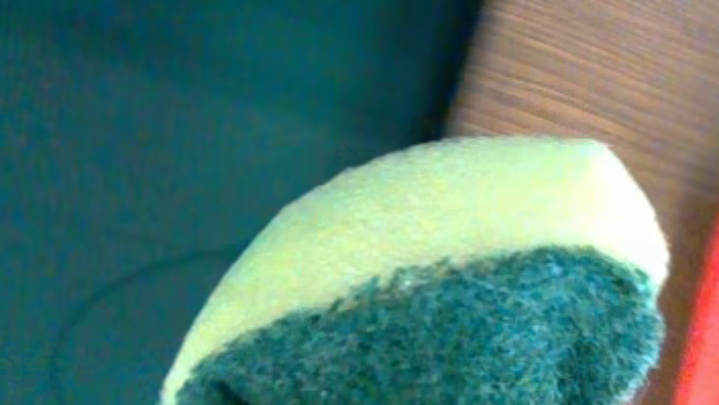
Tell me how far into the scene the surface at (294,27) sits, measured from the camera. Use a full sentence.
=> In camera coordinates, the surface at (294,27) has a depth of 26.4 cm.
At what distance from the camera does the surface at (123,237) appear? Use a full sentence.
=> The camera is separated from the surface at (123,237) by 25.1 cm.
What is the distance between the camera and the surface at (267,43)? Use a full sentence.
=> The estimated depth of the surface at (267,43) from the camera is 26.2 cm.
